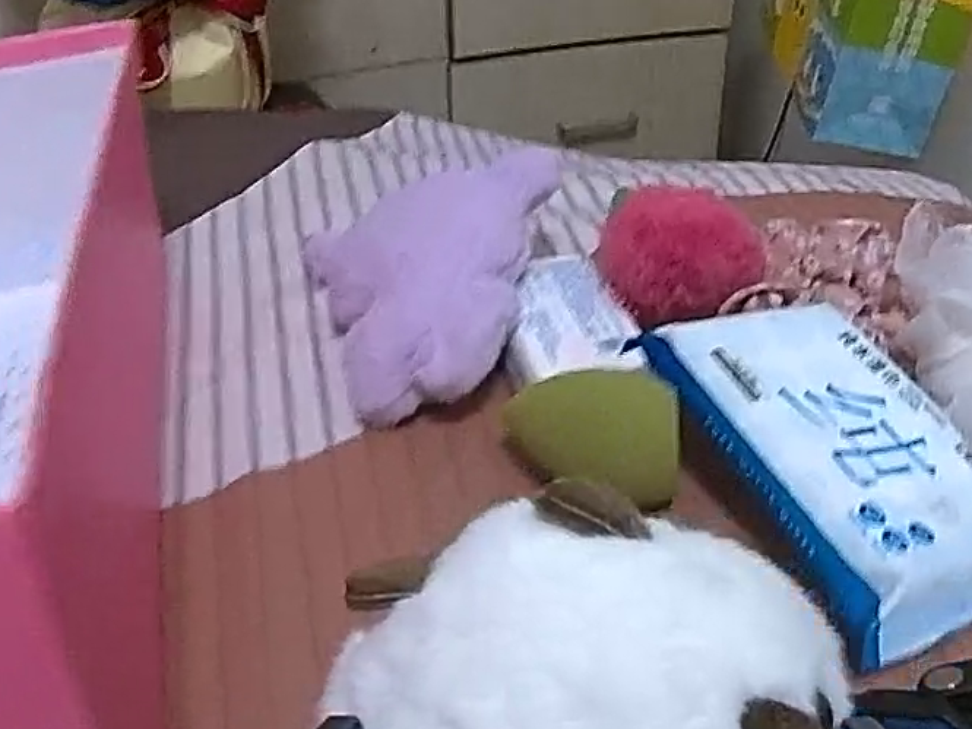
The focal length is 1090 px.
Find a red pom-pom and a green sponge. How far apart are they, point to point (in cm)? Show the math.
Red pom-pom: at (677, 250), depth ≈ 35.3 cm
Green sponge: at (597, 433), depth ≈ 30.3 cm
Difference in the image plane ≈ 6.8 cm
Depth difference = 35.3 - 30.3 = 5.0 cm
Distance = √(difference in the image plane² + depth difference²) = √(6.8² + 5.0²) = 8.4 cm
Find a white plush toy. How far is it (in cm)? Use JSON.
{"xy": [582, 712], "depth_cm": 13.5}
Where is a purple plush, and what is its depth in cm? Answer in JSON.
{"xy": [436, 287], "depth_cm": 34.3}
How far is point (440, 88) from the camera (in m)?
1.09
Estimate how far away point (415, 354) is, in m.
0.33
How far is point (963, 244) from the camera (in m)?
0.33
